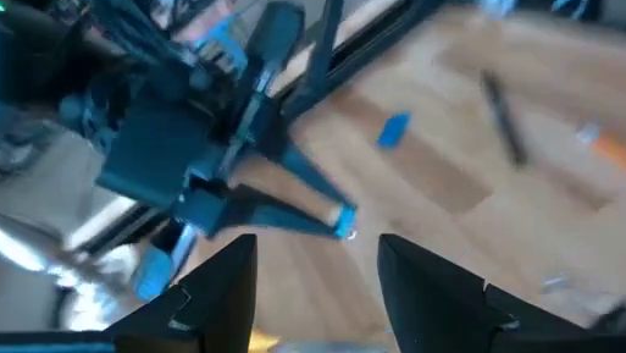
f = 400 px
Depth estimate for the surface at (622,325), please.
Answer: Its depth is about 239 mm.
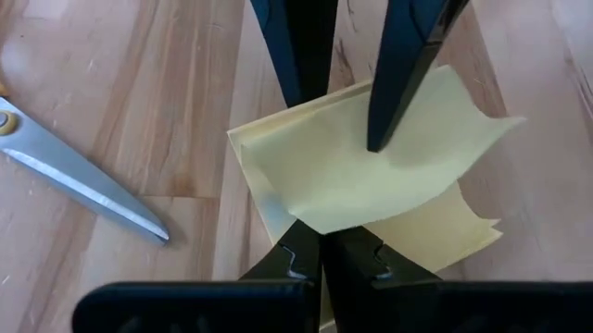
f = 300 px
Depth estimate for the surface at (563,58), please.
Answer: Its depth is about 161 mm.
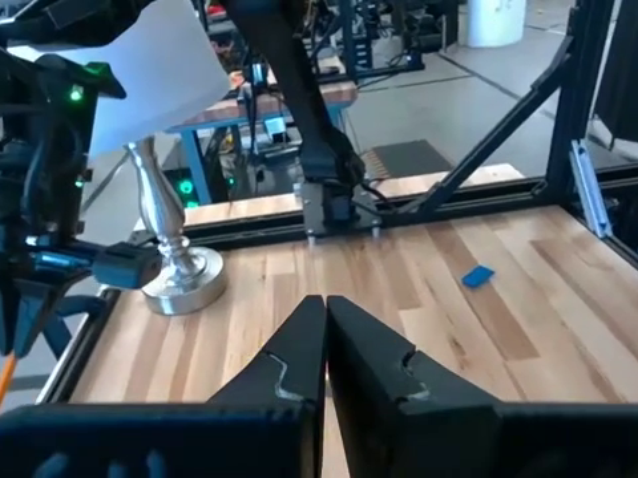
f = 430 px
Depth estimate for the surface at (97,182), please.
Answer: Its depth is about 3491 mm.
